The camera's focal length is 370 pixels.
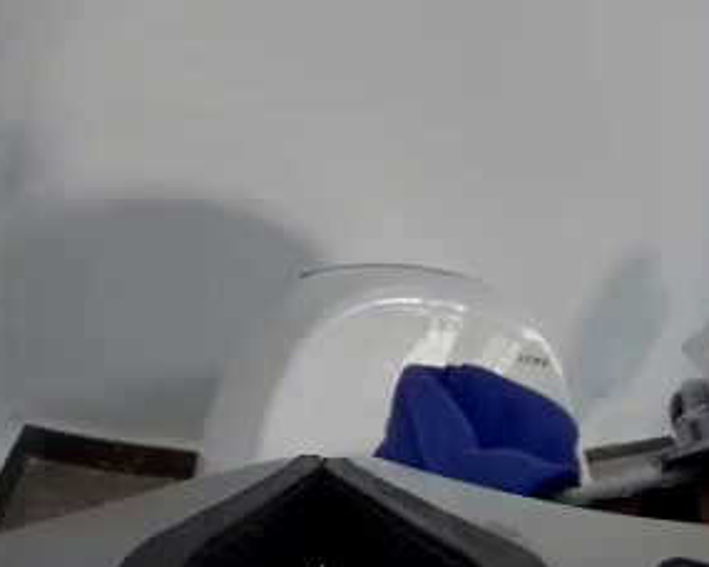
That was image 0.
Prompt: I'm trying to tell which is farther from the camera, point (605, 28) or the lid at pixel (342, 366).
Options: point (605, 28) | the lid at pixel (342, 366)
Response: point (605, 28)

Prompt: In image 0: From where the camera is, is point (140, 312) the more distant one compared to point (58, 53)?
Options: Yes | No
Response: Yes

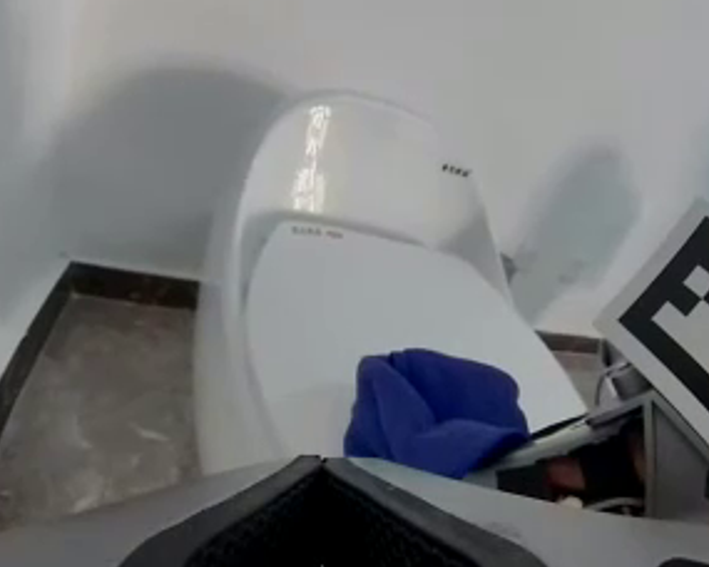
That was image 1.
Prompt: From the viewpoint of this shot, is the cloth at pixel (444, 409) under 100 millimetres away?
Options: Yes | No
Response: No

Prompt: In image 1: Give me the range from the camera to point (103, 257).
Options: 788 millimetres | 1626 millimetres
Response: 788 millimetres

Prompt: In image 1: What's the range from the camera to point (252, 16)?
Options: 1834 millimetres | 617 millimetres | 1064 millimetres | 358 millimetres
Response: 617 millimetres

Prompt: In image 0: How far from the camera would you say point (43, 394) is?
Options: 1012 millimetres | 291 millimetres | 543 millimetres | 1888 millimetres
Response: 543 millimetres

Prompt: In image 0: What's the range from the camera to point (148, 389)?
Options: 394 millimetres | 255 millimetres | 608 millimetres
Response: 608 millimetres

